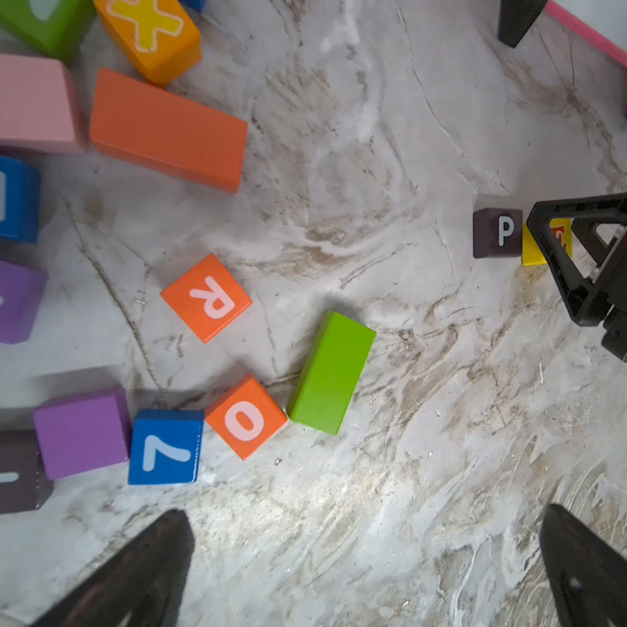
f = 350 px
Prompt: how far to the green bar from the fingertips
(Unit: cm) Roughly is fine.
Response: 10 cm

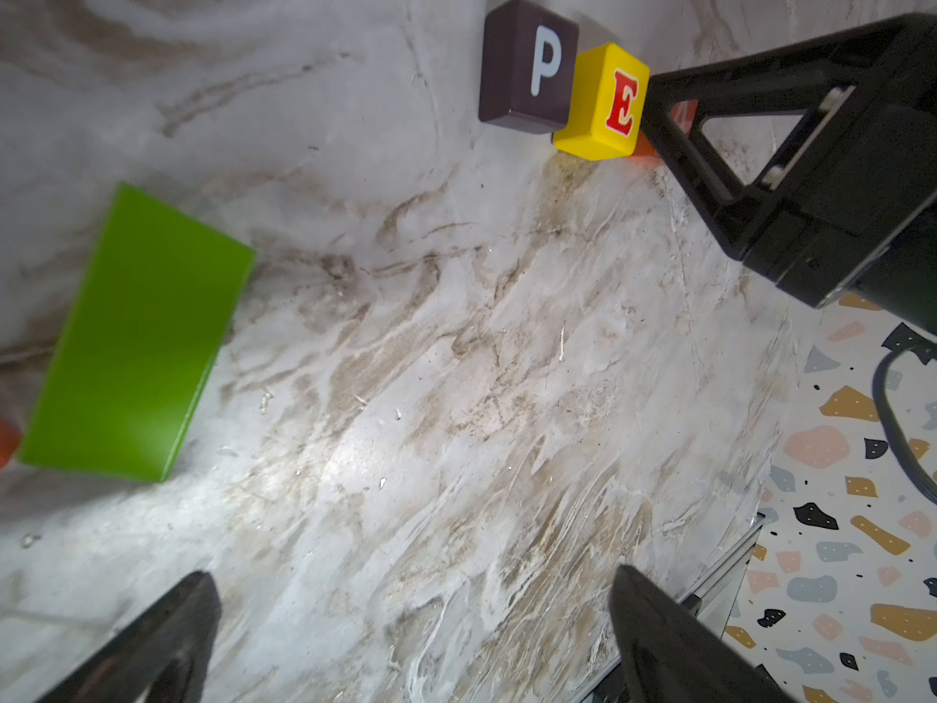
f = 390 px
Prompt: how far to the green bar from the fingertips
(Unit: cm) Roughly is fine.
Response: 8 cm

